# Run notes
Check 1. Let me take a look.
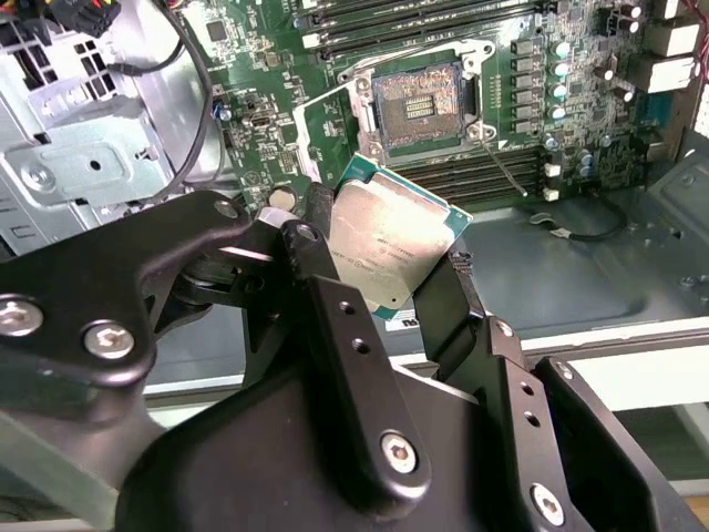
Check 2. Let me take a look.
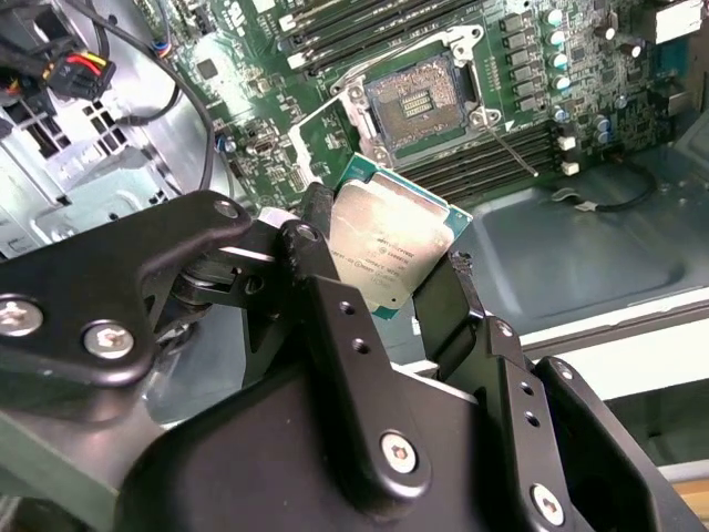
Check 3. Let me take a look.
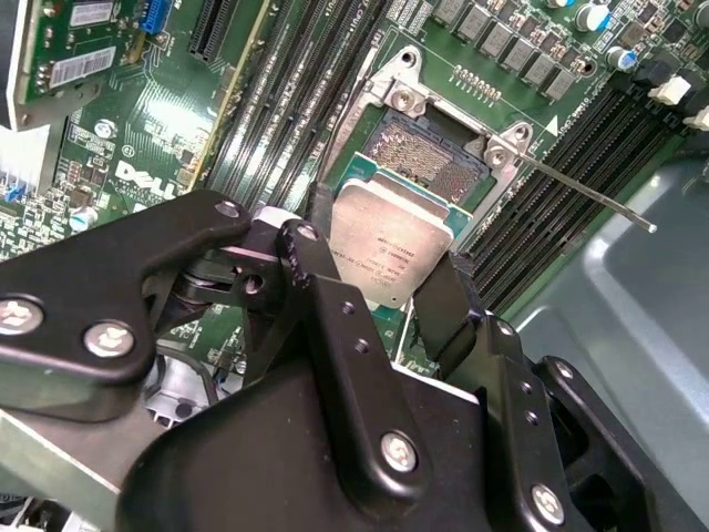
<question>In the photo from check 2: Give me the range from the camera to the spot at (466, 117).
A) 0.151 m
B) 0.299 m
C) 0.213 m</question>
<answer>B) 0.299 m</answer>
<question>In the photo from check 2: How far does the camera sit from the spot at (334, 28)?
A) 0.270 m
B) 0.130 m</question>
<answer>A) 0.270 m</answer>
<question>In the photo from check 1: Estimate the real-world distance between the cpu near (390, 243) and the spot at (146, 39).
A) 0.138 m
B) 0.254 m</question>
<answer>B) 0.254 m</answer>
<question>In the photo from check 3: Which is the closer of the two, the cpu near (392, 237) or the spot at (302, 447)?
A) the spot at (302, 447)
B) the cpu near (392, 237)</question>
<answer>A) the spot at (302, 447)</answer>
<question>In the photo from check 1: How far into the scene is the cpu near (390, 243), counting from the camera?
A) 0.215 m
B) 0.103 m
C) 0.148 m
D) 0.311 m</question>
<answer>C) 0.148 m</answer>
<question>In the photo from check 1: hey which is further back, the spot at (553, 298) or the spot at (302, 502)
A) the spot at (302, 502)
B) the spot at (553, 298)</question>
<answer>B) the spot at (553, 298)</answer>
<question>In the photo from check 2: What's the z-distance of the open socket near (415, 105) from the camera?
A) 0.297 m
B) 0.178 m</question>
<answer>A) 0.297 m</answer>
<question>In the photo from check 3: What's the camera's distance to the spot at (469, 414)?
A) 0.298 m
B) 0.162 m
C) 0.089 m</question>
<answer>C) 0.089 m</answer>
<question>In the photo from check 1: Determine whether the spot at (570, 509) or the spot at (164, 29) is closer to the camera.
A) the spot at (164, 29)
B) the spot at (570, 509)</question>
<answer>B) the spot at (570, 509)</answer>
